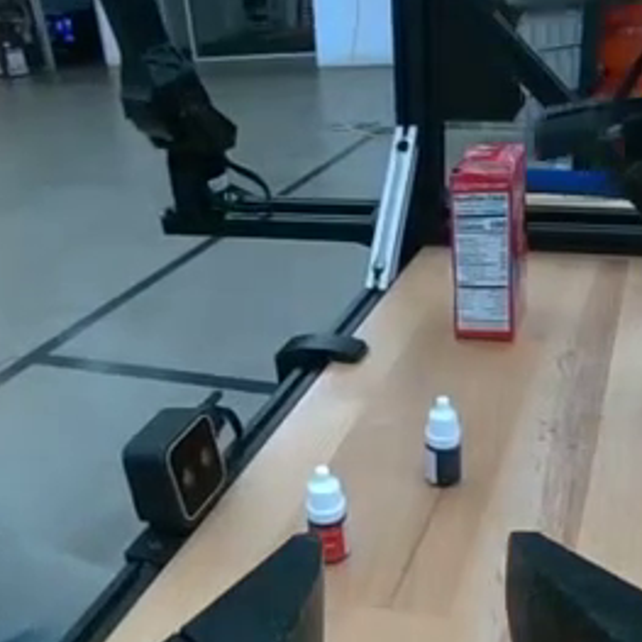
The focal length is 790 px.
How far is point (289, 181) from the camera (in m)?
3.763
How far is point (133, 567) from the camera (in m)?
0.381
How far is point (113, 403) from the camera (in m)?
2.267
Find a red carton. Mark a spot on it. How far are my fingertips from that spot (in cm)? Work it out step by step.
Where the fingertips would meet: pixel (410, 563), depth ≈ 10.9 cm
Red carton: pixel (482, 238), depth ≈ 52.1 cm
Ahead = object depth - fingertip depth = 52.1 - 10.9 = 41.2 cm
Right of the fingertips ≈ 8.7 cm
Down from the fingertips ≈ -14.5 cm
Total distance = √(ahead² + right² + down²) = √(41.2² + 8.7² + (-14.5)²) = 44.5 cm
